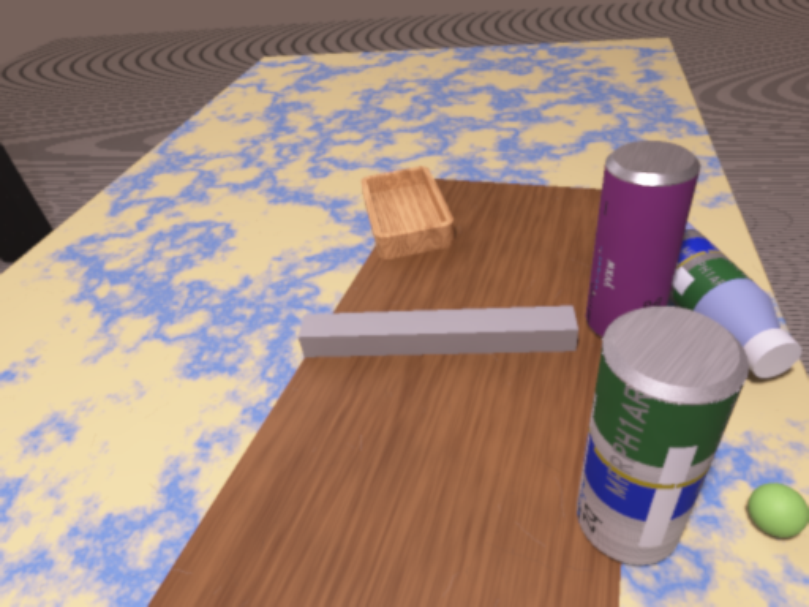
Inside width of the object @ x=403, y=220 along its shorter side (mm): 61 millimeters
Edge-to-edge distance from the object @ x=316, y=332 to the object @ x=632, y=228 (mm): 11 millimeters
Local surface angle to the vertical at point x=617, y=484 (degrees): 0 degrees
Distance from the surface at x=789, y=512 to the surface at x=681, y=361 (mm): 132 millimeters
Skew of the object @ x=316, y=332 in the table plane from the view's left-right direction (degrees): 4 degrees
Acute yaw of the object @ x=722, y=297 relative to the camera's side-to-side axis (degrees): 80 degrees
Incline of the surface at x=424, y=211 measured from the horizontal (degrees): 1 degree
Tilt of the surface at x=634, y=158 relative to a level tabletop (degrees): 0 degrees
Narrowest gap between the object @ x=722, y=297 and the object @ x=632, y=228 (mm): 7 millimeters
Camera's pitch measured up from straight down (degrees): 50 degrees
